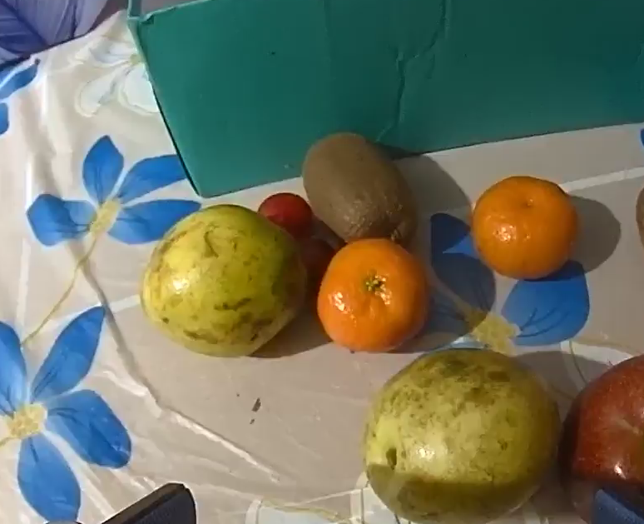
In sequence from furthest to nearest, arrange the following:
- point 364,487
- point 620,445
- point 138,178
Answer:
point 138,178 > point 364,487 > point 620,445

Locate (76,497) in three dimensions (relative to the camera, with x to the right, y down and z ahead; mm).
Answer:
(-104, 93, 229)

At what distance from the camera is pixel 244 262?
21.9cm

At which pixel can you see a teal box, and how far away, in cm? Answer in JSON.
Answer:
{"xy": [430, 54], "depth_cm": 25.2}

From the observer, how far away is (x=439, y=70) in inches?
10.26

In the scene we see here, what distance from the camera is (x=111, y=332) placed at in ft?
0.896

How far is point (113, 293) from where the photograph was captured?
28.5 cm

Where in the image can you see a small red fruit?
(286, 208)

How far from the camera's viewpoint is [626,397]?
17.4cm

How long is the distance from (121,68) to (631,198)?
32.6 centimetres

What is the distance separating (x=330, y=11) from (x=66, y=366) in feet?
0.622

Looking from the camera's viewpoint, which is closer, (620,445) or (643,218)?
(620,445)

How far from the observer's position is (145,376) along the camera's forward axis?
0.257 metres

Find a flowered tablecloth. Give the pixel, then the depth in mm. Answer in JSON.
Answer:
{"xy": [40, 388], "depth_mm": 261}

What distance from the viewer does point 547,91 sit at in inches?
10.84

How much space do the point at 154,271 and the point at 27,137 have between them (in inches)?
8.35

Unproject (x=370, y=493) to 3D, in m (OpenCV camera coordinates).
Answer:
(0.017, 0.084, 0.215)

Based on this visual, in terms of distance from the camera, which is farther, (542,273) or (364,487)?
(542,273)

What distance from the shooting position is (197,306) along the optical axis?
0.715 feet

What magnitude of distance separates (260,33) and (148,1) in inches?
2.83
